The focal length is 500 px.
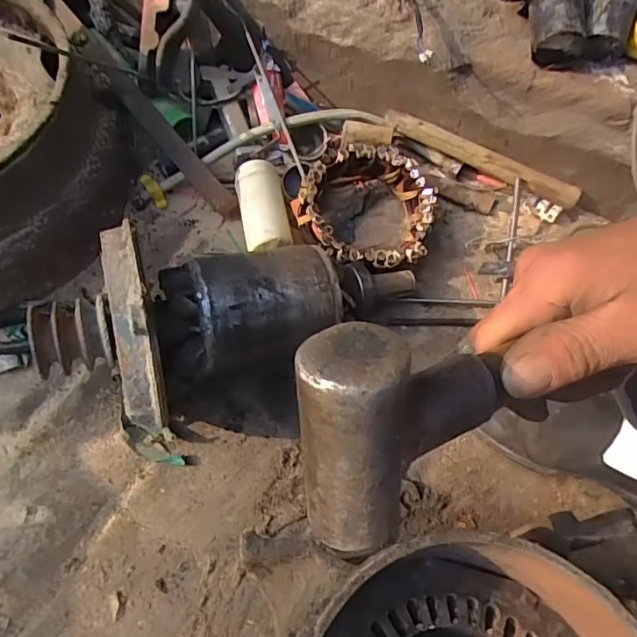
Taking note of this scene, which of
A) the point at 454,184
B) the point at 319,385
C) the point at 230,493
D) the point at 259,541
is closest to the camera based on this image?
the point at 319,385

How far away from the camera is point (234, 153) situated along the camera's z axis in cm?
65.6

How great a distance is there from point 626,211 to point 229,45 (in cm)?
58.2

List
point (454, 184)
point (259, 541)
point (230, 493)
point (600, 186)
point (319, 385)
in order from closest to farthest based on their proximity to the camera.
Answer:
point (319, 385)
point (259, 541)
point (230, 493)
point (600, 186)
point (454, 184)

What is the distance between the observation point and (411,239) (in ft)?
1.93

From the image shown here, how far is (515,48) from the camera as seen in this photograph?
0.58 metres

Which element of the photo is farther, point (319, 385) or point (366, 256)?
point (366, 256)

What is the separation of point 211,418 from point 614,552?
41.8cm

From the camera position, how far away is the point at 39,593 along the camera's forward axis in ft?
1.48

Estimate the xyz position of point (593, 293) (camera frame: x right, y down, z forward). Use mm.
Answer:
(116, -11, 209)

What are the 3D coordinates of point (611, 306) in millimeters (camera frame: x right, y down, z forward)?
(120, -5, 203)

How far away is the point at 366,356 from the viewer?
0.17m

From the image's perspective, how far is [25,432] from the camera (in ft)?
1.69

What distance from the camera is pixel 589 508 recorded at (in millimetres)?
492

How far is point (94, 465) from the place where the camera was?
50.3 centimetres

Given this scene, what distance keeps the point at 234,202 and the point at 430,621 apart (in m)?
0.49

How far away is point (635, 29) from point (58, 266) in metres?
0.70

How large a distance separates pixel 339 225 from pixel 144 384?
0.34 m

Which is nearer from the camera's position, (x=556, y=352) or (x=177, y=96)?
(x=556, y=352)

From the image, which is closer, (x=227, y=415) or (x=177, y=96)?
(x=227, y=415)

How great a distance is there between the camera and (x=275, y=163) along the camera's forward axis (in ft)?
2.23

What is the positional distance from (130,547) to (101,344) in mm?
196

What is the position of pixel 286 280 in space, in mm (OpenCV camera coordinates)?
(-30, -36, 463)
